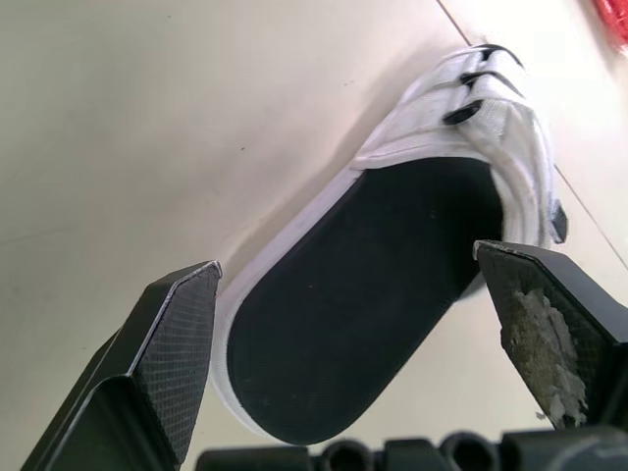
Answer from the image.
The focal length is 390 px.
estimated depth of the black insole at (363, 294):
155 mm
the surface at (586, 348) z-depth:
62 mm
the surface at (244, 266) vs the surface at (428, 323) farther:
The surface at (428, 323)
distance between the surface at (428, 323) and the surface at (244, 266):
87 mm
